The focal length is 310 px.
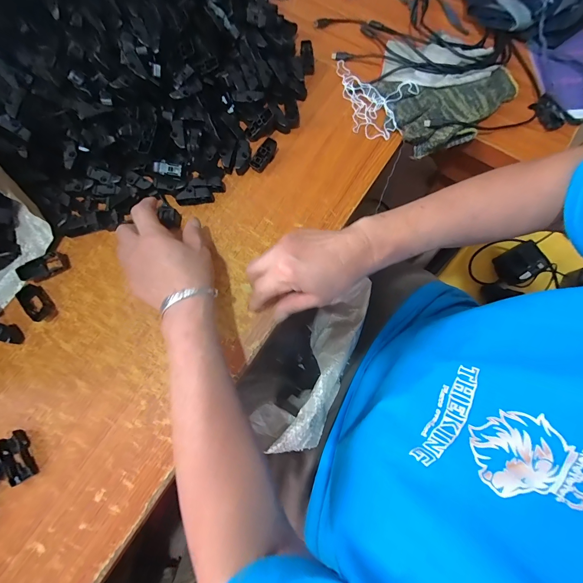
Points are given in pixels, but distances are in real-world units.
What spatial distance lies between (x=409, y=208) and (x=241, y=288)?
21.4 centimetres

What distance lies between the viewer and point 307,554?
0.233 m

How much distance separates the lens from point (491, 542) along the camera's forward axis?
0.170 metres

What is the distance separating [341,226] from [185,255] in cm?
20.5

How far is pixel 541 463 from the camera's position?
190 mm

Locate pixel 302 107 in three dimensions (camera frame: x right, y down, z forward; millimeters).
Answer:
(16, -270, 450)

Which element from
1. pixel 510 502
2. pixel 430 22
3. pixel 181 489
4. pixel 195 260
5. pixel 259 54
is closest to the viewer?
pixel 510 502

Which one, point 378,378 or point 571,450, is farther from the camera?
point 378,378

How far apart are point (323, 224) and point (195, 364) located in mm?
242

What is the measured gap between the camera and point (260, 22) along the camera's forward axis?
17.17 inches

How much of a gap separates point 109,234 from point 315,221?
27.6 centimetres

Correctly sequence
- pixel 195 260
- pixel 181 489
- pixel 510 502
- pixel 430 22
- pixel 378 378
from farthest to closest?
pixel 430 22, pixel 378 378, pixel 195 260, pixel 181 489, pixel 510 502

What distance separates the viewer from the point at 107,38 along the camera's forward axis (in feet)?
1.344

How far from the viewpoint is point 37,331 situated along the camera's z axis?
1.252ft

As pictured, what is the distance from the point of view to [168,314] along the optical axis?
0.975 ft

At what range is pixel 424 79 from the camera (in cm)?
43.6

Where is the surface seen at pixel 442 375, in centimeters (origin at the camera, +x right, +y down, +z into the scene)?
(13.3, 7.4, 27.0)

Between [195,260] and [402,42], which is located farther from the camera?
[402,42]

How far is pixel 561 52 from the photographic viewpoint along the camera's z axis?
467 millimetres

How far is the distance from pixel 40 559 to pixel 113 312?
0.268 meters

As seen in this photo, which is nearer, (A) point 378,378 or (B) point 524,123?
(A) point 378,378

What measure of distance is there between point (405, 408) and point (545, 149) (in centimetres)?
43.2

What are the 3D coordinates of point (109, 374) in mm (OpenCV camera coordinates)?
(-217, 99, 367)
